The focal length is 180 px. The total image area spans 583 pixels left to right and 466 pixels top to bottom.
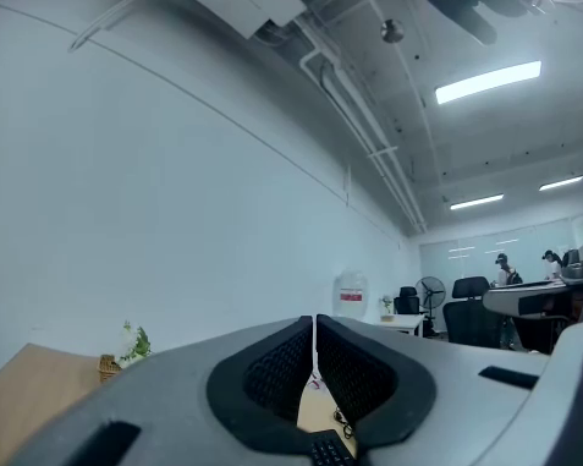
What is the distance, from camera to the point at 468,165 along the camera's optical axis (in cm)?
287.9

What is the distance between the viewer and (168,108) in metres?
0.789

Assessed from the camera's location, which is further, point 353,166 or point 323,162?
point 353,166

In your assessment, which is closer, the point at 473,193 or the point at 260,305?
the point at 260,305

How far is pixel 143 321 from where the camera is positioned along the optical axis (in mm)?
624

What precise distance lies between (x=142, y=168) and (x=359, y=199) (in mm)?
2331

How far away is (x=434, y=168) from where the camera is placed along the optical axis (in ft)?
10.867

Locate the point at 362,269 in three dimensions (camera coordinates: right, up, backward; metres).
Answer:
(0.840, -0.445, -2.084)

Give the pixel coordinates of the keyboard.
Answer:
(329, 451)

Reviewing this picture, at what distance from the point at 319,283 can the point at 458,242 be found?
4.479 m

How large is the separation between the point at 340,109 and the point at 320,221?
1115mm

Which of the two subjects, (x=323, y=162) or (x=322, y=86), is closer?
(x=322, y=86)

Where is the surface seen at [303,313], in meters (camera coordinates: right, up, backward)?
(0.084, -0.590, -1.287)

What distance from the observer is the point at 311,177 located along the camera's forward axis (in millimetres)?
1636

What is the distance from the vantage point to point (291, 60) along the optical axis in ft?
4.860

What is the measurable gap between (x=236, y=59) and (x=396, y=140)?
2840mm

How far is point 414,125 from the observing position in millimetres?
2456

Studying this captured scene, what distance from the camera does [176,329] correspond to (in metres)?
0.713
